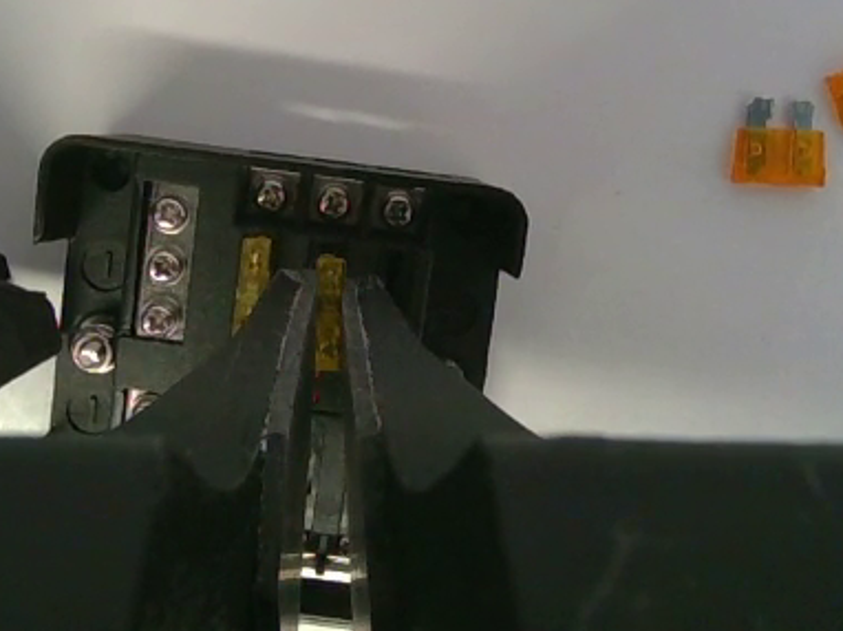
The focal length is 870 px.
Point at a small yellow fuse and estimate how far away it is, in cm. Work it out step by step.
Location: (771, 155)
Opposite edges: (735, 140), (823, 145)
Span in pixels = sqrt((823 - 735)^2 + (145 - 140)^2) = 88 px
Physical span ≈ 1.8 cm
Depth = focal length * physical span / span in pixels = 870 * 1.8 / 88 = 17.8 cm
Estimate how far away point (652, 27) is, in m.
0.18
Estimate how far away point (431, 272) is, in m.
0.17
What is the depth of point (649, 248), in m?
0.19
